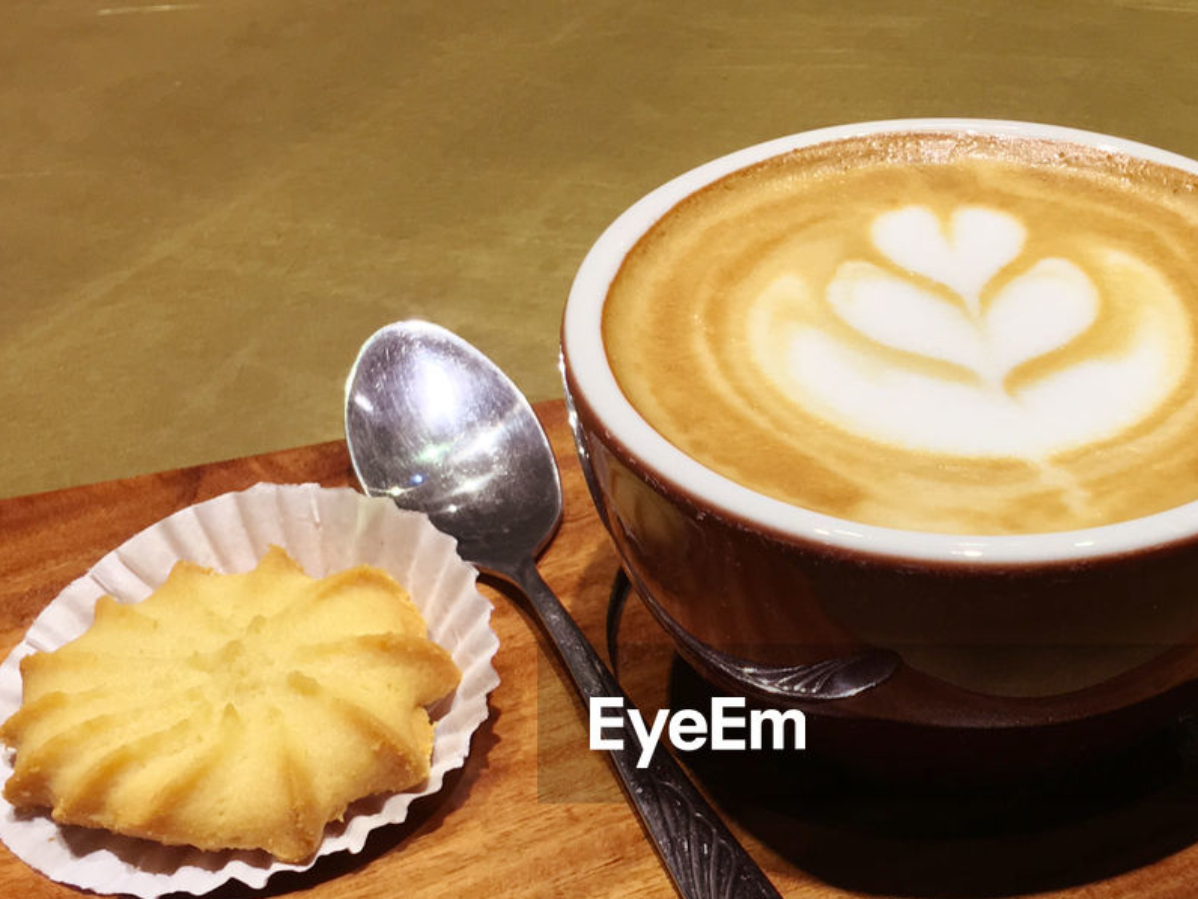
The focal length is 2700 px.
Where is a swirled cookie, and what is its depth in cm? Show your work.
Pixel: (229, 710)
Edges: (6, 744), (456, 667)
Size in the image = √((456 - 6)² + (744 - 667)²) = 457 px
Actual size ≈ 6.0 cm
Distance from the camera = focal length × actual size / size in the image = 2700 × 6.0 / 457 = 35.4 cm
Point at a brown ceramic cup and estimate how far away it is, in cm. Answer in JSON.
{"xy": [1010, 591], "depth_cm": 30.7}
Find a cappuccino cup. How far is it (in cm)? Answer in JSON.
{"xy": [992, 420], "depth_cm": 33.4}
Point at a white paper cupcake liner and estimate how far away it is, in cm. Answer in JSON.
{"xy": [241, 548], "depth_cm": 39.3}
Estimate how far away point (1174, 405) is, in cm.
33.4
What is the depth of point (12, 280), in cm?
51.6
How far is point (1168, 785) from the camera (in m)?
0.354
